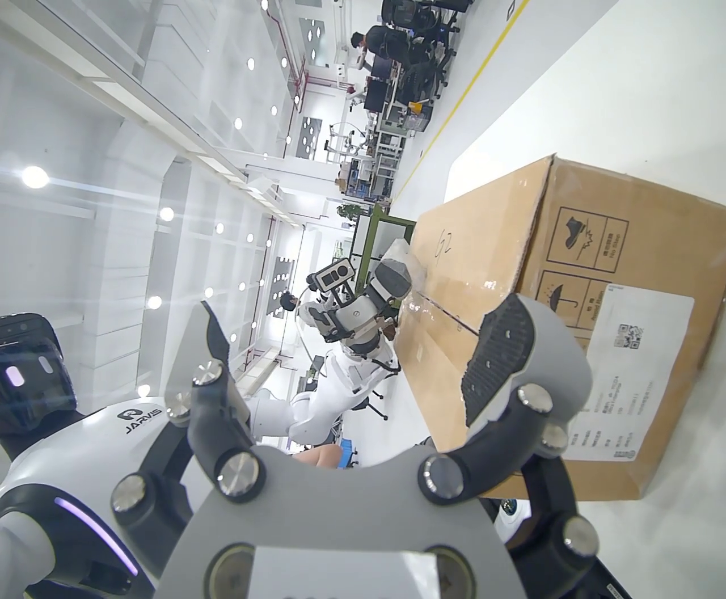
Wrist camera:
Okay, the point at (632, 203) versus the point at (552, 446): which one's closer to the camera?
the point at (552, 446)
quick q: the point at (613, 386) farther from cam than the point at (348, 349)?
no
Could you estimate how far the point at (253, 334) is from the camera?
approx. 282.0 in
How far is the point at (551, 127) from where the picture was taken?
approx. 15.1 in
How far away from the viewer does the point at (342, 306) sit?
approx. 16.6 in
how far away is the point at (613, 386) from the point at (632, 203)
approx. 4.6 in
